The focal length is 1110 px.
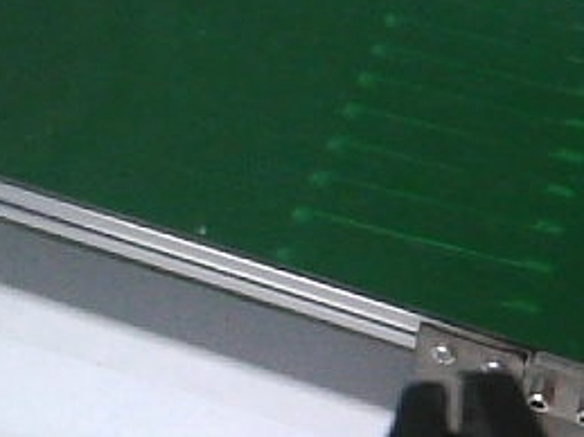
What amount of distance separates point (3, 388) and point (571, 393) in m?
0.19

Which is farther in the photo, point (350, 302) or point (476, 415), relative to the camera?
point (350, 302)

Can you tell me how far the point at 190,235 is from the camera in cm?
33.9

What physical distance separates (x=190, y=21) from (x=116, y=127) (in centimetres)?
5.1

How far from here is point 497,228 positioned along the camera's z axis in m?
0.34

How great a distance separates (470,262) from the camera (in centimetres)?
33.2

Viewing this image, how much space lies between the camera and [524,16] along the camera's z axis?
1.266 feet

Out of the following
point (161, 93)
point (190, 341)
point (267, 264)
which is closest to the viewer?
point (267, 264)

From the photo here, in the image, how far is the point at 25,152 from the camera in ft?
1.17

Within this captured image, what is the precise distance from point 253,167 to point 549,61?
0.360ft

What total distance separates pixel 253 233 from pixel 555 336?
95 mm

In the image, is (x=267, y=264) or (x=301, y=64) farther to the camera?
(x=301, y=64)

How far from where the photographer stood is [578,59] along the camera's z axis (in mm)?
375

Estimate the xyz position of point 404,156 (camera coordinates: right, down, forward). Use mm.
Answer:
(36, -20, 354)

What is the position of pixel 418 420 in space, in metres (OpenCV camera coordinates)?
(0.012, 0.018, 0.102)

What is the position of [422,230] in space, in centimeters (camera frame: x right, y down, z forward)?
(4.0, 0.4, 33.8)

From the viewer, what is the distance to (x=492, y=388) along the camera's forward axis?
109mm

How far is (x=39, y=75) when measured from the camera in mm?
374

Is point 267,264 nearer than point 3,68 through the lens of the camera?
Yes

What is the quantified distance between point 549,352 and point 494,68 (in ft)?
0.35

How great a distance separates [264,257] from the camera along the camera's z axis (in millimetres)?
335

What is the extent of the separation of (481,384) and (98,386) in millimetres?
295

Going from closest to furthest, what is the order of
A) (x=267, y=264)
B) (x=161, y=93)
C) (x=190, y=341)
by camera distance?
1. (x=267, y=264)
2. (x=161, y=93)
3. (x=190, y=341)
